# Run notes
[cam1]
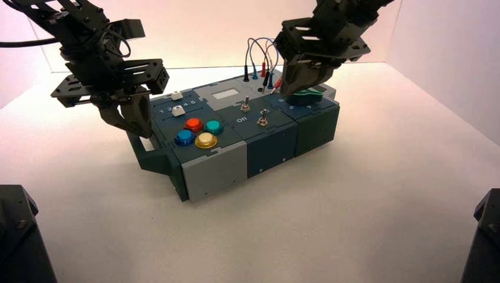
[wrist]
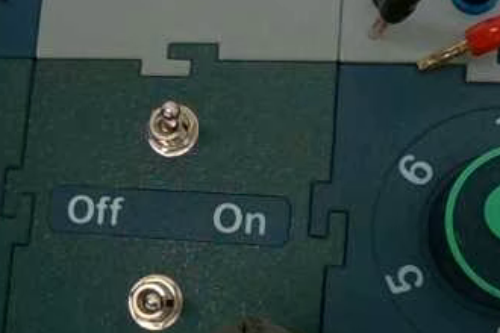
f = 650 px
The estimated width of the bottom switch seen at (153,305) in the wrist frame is 1.7 cm.
